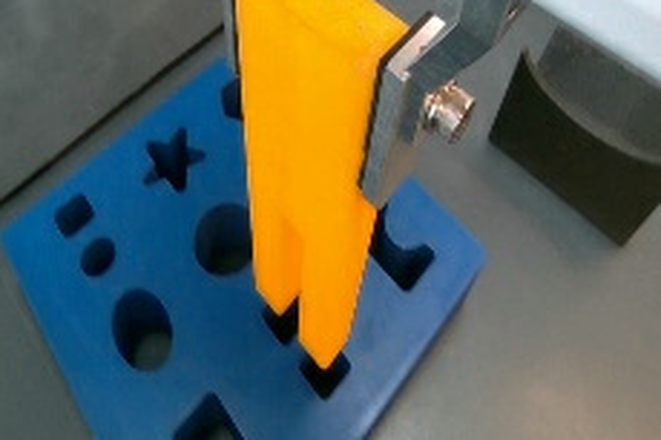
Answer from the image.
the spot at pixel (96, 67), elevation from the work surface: 2.6 cm
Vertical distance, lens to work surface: 29.5 cm
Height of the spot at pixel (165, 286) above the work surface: 4.9 cm
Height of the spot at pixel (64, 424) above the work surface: 0.0 cm
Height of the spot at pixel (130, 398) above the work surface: 4.9 cm
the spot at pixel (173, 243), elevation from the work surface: 4.9 cm
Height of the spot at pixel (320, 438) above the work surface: 4.9 cm
